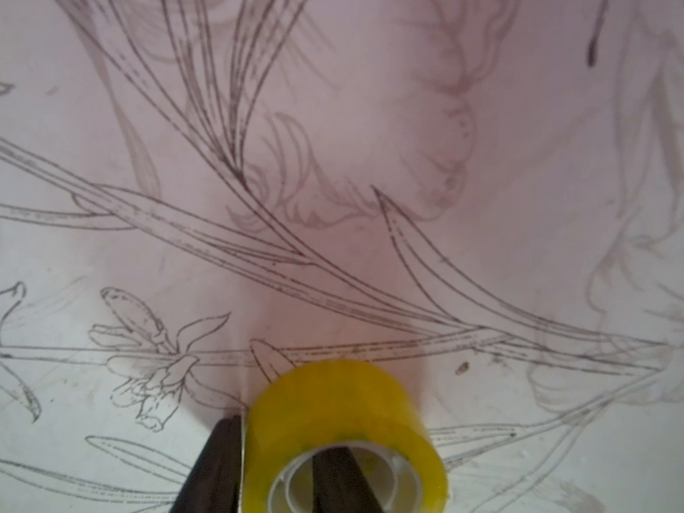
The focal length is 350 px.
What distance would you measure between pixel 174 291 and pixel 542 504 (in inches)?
4.89

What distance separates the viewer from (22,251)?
0.213 ft

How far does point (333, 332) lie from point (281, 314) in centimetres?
1.4

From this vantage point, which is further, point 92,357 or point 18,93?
point 92,357

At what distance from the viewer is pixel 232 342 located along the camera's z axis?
0.272 ft

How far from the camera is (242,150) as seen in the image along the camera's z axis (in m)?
0.068

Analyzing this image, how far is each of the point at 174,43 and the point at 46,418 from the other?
0.090 metres

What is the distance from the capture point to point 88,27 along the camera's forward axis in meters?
0.055

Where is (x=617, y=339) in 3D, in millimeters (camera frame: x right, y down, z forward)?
(68, 19, 104)

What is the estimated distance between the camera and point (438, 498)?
0.305 feet

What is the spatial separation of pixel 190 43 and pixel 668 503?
17.9 cm

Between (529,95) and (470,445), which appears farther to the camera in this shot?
(470,445)

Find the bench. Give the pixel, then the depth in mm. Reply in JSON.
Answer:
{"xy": [500, 257], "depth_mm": 89}

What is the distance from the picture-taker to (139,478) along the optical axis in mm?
92

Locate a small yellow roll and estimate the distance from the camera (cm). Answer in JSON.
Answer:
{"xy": [336, 410], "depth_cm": 8.1}

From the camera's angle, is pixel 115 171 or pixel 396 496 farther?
pixel 396 496

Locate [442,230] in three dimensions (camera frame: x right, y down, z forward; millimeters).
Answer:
(21, -6, 84)

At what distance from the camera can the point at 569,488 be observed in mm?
122

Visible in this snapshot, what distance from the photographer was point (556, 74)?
0.077 m
